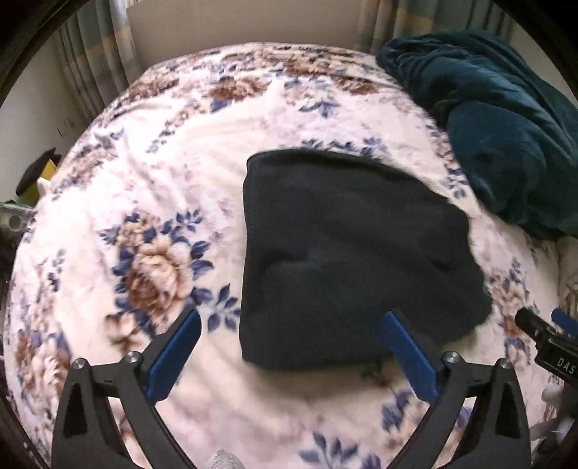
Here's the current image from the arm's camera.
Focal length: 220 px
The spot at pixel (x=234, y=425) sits 15.3cm from the camera.
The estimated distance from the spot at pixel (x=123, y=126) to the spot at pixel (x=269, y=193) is 47.3cm.
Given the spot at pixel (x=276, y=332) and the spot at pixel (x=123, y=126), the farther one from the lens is the spot at pixel (x=123, y=126).
